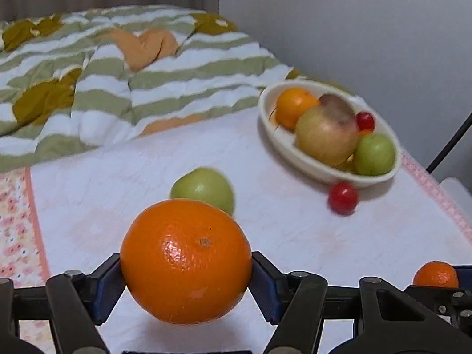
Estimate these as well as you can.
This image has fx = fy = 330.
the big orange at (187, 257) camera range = 12.2 centimeters.
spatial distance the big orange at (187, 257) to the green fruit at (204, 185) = 15.3 centimeters.
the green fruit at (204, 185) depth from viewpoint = 27.2 centimeters.
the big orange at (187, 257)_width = 5.3 centimeters.
